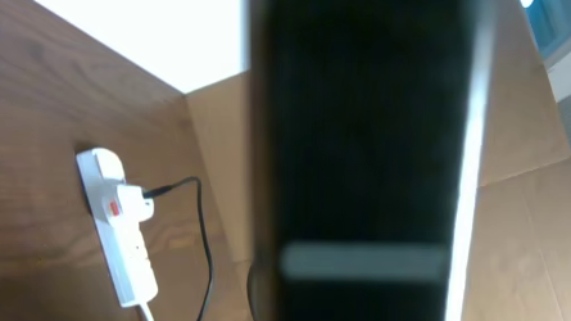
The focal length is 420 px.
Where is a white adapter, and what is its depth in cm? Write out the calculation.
Pixel: (121, 207)
Edge pixels: (104, 149), (150, 299)
Span in pixels = sqrt((150 - 104)**2 + (299 - 149)**2) = 157 px
Physical span ~ 20.5 cm
Distance = focal length * physical span / span in pixels = 420 * 20.5 / 157 = 54.8 cm
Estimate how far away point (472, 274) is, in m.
0.89
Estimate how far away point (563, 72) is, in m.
2.48
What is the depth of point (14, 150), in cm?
43.5
